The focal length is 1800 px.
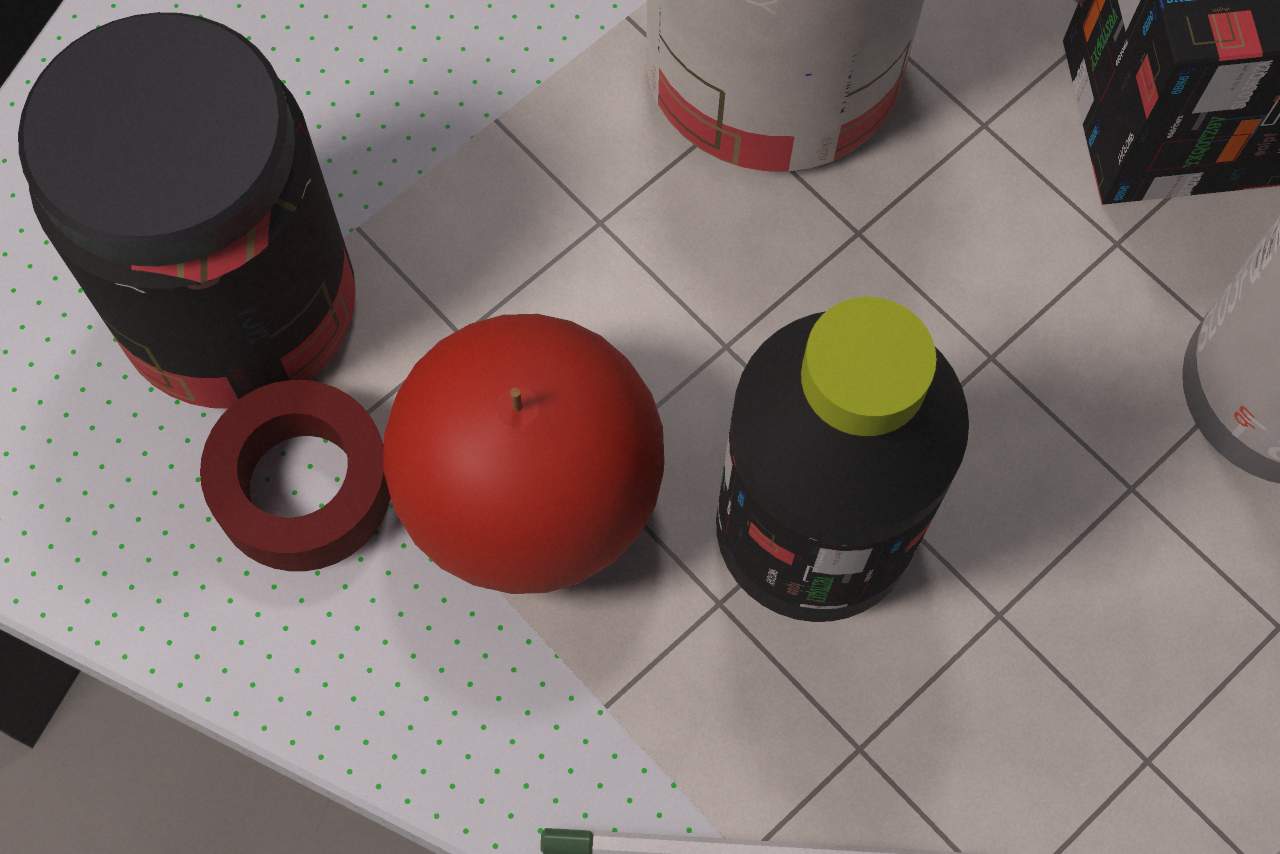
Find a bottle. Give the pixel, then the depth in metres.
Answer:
[838, 458], 0.429 metres

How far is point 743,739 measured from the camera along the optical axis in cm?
51.3

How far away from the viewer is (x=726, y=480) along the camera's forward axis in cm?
48.4

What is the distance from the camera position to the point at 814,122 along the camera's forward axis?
1.785 feet

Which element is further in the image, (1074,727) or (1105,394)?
(1105,394)

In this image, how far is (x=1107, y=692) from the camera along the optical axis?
51.8 cm

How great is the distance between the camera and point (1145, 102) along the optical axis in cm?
52.3

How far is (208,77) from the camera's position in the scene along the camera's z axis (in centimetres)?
46.0

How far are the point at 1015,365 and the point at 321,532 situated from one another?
21.6 cm

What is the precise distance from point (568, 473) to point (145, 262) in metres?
0.12

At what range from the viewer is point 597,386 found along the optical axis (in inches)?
18.82

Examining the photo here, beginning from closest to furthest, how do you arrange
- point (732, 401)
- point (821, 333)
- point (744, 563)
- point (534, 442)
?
point (821, 333), point (534, 442), point (744, 563), point (732, 401)

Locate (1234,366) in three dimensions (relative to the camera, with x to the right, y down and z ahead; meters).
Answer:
(0.169, -0.017, 0.511)

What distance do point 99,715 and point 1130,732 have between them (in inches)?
39.21

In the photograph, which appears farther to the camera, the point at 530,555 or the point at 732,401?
the point at 732,401

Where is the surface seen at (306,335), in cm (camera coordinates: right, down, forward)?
(-9.7, -2.7, 52.1)

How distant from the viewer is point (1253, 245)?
569 mm

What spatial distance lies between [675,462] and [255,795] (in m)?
0.87

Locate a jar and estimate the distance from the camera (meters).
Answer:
[189,205], 0.447 meters
